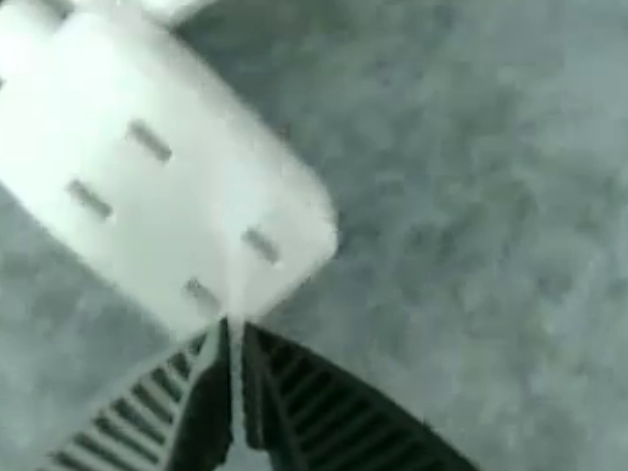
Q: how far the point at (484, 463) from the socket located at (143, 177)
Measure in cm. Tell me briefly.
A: About 7.5 centimetres.
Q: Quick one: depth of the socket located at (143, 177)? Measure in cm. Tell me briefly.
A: I'd say 10.9 centimetres.
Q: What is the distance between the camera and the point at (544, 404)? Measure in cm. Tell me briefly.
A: Roughly 13.8 centimetres from the viewpoint.
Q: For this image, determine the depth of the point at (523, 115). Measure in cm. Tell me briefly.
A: Estimated at 12.7 centimetres.
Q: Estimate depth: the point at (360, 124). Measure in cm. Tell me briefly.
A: Somewhere near 12.4 centimetres.
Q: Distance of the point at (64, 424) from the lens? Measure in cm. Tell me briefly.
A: Estimated at 12.4 centimetres.
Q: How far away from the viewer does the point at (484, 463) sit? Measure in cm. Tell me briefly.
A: 13.8 centimetres or so.
